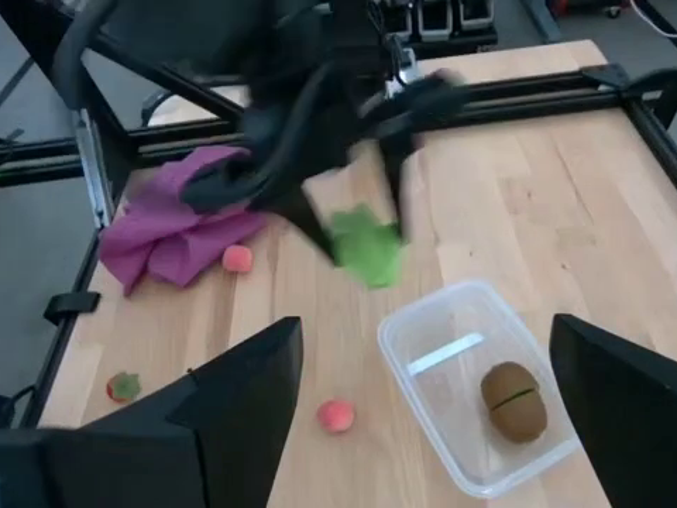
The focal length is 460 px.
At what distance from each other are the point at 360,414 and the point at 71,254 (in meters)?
1.751

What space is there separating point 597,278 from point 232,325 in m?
0.395

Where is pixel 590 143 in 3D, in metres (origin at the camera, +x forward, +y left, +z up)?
(0.587, -0.340, 0.150)

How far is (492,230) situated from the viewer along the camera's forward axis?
0.525 m

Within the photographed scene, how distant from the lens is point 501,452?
37.9 cm

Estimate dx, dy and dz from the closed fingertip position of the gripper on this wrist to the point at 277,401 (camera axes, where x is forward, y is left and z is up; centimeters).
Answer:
(-1.9, 3.2, -0.9)

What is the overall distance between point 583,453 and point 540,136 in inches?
16.51

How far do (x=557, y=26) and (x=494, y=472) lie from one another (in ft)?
8.256

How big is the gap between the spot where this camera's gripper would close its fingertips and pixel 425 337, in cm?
36.1

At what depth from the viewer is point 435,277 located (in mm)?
499

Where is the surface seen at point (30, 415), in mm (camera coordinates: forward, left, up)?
(482, 306, -162)

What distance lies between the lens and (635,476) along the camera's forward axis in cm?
7.1

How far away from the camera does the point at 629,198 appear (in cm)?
52.0

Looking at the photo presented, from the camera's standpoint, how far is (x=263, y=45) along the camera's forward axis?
0.248 m

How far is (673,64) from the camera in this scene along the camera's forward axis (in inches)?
79.22

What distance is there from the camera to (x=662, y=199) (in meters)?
0.511

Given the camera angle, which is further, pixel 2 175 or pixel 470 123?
pixel 2 175

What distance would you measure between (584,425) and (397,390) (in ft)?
1.173

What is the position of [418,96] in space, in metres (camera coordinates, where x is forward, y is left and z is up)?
(0.262, -0.047, 0.091)

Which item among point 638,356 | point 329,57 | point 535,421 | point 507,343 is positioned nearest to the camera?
point 638,356

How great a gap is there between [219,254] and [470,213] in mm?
304

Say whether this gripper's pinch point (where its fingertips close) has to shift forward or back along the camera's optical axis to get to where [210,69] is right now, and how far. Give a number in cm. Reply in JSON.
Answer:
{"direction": "forward", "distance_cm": 9.3}

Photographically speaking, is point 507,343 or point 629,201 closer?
point 507,343

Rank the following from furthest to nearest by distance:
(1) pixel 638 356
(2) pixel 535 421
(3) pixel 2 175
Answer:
(3) pixel 2 175, (2) pixel 535 421, (1) pixel 638 356

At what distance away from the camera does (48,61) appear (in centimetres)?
56.4

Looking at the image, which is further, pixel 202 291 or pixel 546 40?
pixel 546 40

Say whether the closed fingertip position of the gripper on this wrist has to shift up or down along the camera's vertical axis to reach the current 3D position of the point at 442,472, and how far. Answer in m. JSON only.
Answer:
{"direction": "down", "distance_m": 0.166}
